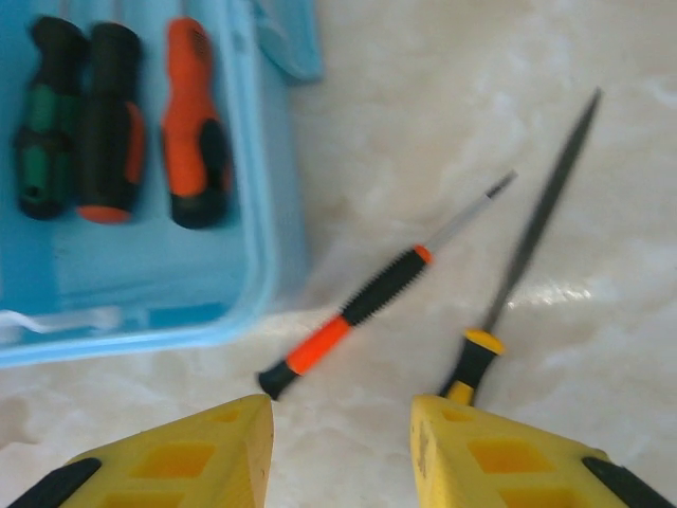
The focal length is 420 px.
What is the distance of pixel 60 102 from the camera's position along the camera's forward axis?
20.4 cm

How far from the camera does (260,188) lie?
129 mm

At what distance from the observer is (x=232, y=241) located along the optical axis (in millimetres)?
204

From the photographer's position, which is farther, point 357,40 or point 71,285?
point 71,285

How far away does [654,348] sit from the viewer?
16.7 centimetres

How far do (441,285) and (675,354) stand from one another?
96 millimetres

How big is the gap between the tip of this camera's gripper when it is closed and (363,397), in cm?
10.0

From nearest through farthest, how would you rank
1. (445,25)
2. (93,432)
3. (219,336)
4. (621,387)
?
(219,336) < (621,387) < (445,25) < (93,432)

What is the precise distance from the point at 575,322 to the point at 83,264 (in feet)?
0.792

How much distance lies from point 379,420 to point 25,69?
26.0 cm

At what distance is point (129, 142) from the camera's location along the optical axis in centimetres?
19.9

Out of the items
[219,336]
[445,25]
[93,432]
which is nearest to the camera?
[219,336]

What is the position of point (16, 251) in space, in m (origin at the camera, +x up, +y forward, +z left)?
(0.004, 0.208, 0.163)

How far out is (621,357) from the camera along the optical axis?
0.169 m

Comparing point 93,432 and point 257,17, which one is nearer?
point 257,17

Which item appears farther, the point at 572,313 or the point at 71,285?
the point at 71,285

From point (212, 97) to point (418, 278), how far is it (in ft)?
0.423

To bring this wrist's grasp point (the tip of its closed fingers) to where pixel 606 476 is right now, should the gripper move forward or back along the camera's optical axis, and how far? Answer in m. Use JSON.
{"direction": "back", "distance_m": 0.034}

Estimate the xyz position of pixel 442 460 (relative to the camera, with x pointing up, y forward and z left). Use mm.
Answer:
(-34, 69, -17)

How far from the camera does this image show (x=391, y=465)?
0.606 feet

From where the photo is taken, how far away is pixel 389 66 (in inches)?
7.69

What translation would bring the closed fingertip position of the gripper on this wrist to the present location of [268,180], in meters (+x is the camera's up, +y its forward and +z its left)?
(0.060, 0.037, 0.023)

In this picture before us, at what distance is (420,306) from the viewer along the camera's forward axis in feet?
0.612

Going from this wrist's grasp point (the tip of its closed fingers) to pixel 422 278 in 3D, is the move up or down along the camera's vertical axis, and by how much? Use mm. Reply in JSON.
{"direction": "up", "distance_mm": 26}

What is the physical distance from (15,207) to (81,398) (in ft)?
0.341

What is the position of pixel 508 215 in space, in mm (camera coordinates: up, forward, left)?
(19, 181, -74)

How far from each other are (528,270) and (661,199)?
0.197 feet
